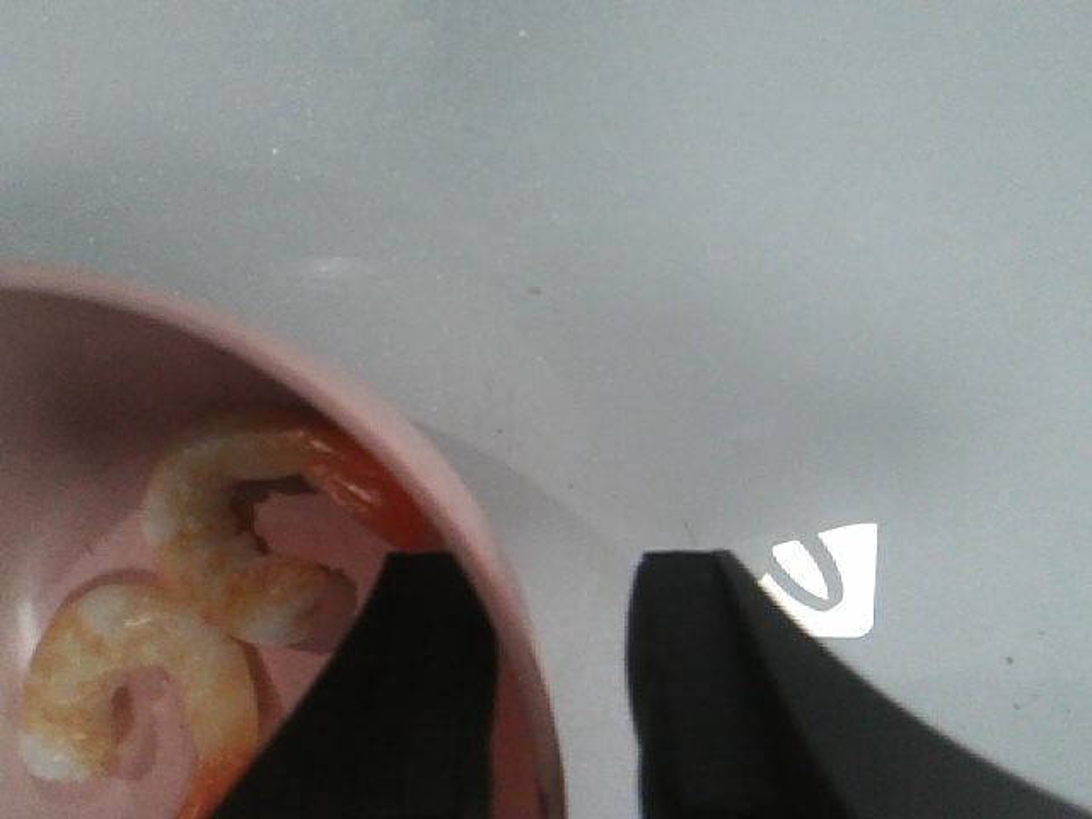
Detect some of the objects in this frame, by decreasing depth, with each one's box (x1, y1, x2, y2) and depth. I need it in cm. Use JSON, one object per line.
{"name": "orange shrimp", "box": [19, 582, 259, 819], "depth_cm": 16.2}
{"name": "orange shrimp", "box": [142, 410, 433, 645], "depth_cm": 15.9}
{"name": "pink bowl", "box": [0, 261, 565, 819], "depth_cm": 14.7}

